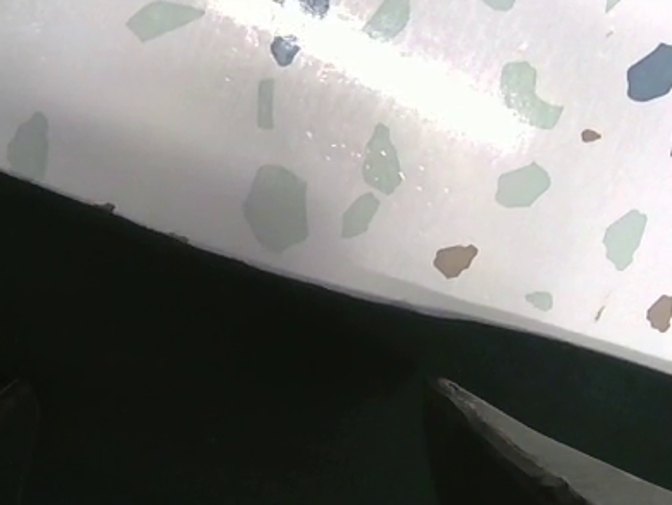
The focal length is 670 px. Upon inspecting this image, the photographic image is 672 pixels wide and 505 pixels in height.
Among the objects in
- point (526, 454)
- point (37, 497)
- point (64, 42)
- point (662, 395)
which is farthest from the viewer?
point (662, 395)

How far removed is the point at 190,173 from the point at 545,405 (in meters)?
0.12

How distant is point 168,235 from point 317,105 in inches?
1.68

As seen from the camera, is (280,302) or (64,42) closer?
(64,42)

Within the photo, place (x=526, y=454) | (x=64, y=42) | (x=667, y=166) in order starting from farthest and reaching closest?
(x=667, y=166) → (x=64, y=42) → (x=526, y=454)

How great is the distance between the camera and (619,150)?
0.565 ft

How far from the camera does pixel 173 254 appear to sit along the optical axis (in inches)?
5.67

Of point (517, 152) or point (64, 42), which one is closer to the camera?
point (64, 42)

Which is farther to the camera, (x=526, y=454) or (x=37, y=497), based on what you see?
(x=37, y=497)

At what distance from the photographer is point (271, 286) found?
0.15m

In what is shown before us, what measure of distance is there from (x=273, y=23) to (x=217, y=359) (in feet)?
0.25

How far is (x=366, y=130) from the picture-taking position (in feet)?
0.49

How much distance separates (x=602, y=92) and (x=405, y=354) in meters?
0.08

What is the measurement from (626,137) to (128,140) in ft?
0.39

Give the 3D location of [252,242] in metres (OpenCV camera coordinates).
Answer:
(-0.019, -0.002, 0.150)

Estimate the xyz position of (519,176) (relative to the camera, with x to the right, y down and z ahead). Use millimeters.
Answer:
(43, -18, 166)

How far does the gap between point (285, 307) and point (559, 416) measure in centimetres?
8.7

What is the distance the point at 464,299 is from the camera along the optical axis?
171mm

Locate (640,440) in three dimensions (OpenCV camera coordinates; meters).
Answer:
(0.088, 0.055, 0.203)

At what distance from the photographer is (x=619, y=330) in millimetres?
189

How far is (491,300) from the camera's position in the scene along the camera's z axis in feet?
0.57

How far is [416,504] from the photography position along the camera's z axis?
18.6 centimetres

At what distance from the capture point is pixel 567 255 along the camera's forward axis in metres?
0.18
